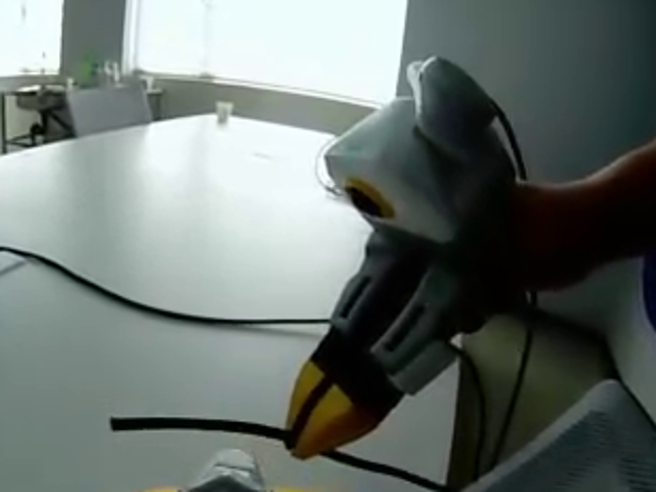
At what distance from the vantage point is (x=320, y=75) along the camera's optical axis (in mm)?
2523

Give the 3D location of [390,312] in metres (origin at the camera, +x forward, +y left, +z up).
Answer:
(0.244, -0.035, -0.035)

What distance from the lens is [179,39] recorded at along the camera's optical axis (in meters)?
2.667

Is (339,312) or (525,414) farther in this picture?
(525,414)

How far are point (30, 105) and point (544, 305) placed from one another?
3.696 m

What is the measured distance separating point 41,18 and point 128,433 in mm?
3884

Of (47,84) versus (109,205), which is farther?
(47,84)

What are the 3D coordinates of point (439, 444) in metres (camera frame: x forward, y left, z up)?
(0.375, -0.109, -0.174)

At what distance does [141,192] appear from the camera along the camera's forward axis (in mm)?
850

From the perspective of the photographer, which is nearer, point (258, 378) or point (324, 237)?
point (258, 378)

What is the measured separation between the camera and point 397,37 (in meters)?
2.327

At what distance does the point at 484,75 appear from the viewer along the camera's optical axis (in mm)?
2151

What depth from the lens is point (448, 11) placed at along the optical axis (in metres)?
2.101

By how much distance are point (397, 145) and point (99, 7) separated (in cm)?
338.3

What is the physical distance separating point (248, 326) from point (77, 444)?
0.779 ft

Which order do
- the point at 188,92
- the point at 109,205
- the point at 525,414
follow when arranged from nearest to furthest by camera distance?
the point at 109,205
the point at 525,414
the point at 188,92

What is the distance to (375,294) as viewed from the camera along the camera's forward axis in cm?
24.4

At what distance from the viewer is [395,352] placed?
209 millimetres

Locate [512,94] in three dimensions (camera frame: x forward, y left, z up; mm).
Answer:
(2137, -993, 788)

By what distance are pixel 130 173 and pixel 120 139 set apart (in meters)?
0.447

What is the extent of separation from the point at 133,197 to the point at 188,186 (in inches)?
5.62

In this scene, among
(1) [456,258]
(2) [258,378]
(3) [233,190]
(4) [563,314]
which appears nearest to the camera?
(1) [456,258]

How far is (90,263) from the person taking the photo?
54.4 centimetres
